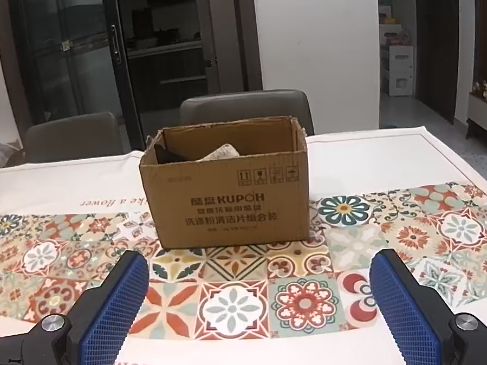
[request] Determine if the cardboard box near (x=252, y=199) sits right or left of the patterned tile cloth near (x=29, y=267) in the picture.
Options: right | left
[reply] right
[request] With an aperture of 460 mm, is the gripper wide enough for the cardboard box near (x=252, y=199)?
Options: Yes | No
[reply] Yes
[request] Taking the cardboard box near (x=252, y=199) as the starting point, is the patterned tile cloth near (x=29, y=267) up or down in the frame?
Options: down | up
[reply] down
